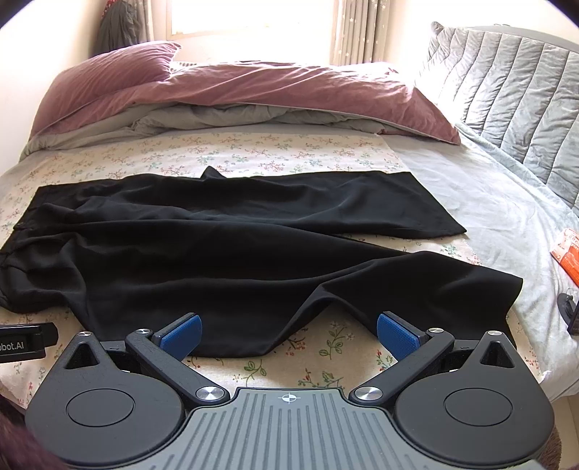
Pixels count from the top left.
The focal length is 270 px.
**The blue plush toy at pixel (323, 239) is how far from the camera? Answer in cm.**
not in frame

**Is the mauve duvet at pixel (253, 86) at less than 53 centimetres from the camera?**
no

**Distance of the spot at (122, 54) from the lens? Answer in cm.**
approx. 66.1 centimetres

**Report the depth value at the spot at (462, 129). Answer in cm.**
approx. 96.0 centimetres

